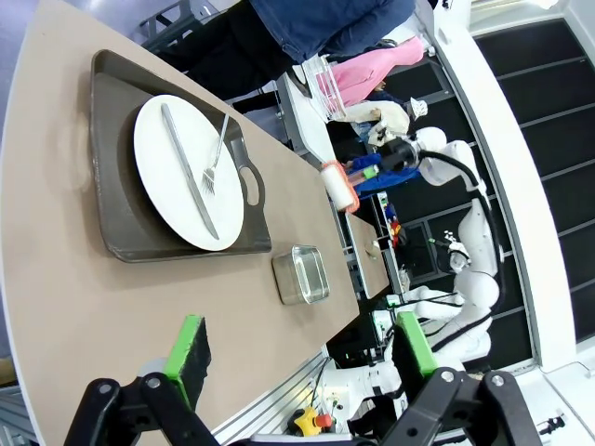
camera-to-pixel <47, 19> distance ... 0.3 meters
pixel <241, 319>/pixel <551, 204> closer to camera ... pixel <241, 319>
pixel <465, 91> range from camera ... 4.3 meters
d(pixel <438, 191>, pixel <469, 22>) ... 2.8 meters
